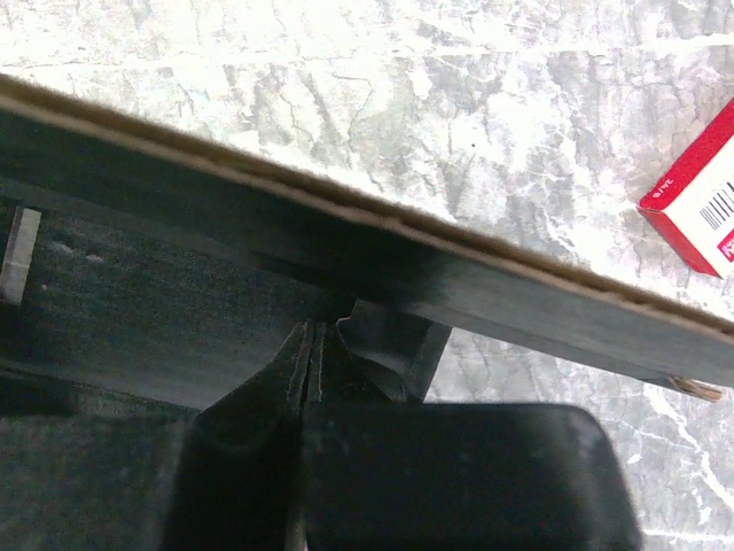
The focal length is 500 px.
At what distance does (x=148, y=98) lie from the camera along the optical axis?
13.9 cm

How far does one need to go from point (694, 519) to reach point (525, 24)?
227mm

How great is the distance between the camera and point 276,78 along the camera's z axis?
0.146 meters

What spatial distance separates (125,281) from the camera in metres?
0.150

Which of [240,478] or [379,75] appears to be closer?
[240,478]

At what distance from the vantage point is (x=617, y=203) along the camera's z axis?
0.596 ft

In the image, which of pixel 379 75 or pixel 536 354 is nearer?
pixel 379 75

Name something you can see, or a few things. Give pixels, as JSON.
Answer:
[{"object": "long raised panel", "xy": [393, 258]}]

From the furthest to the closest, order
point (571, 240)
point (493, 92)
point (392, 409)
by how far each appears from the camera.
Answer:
point (571, 240)
point (493, 92)
point (392, 409)

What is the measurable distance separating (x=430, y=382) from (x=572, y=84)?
0.113 metres

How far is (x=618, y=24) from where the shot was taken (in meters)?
0.164

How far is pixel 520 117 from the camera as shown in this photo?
0.543 feet

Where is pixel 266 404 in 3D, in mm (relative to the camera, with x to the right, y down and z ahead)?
(-17, 22, 84)

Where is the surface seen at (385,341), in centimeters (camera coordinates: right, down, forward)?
(0.6, 2.3, 17.5)

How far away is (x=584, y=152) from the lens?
17.4cm

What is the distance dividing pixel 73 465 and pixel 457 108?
15.3cm

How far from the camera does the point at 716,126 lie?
0.178 m
